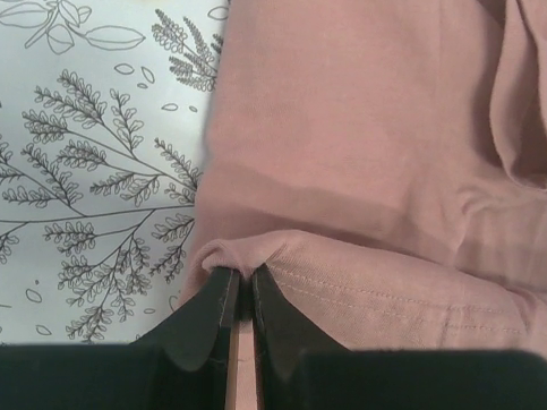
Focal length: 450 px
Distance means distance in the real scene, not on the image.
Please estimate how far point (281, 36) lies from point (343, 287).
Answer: 3.9 inches.
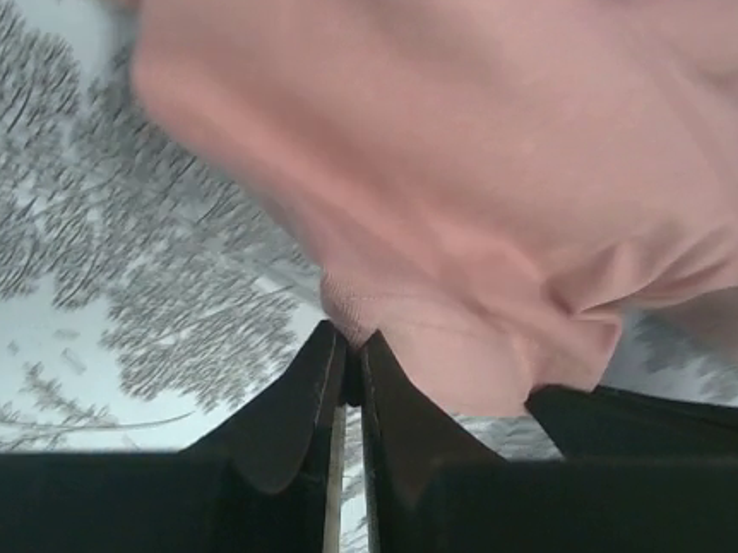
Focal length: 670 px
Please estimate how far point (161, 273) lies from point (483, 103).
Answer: 3.9 inches.
